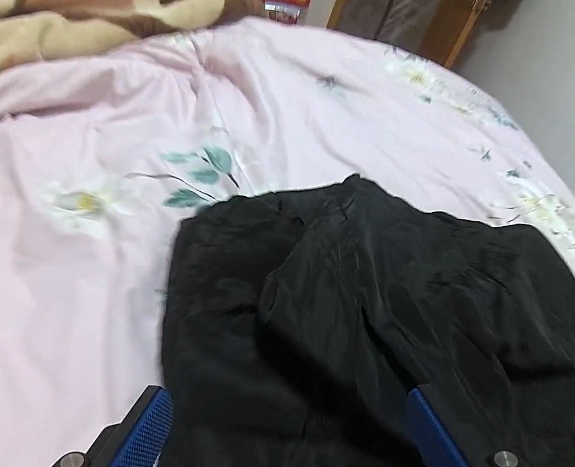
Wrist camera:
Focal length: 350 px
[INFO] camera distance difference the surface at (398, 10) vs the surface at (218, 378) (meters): 2.21
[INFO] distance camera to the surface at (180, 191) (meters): 0.33
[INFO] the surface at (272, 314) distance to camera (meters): 0.20
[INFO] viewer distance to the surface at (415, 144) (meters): 0.53
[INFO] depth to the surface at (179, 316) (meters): 0.21
